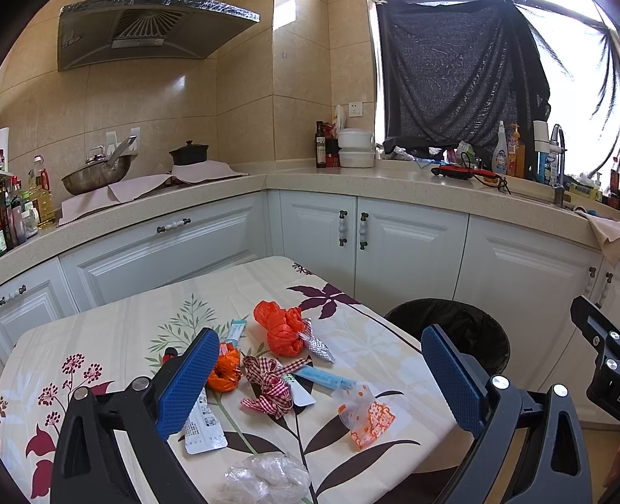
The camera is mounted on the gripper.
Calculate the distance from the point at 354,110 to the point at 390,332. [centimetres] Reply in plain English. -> Looks like 122.3 cm.
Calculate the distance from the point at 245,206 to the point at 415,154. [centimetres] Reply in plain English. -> Looks like 80.5 cm.
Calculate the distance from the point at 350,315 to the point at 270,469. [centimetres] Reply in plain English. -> Looks like 26.9 cm.
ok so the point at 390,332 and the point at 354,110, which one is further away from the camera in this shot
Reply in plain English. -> The point at 354,110 is deeper.
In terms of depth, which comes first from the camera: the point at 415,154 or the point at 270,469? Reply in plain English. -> It's the point at 270,469.
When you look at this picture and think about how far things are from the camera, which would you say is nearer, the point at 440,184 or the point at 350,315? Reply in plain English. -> Going with the point at 350,315.
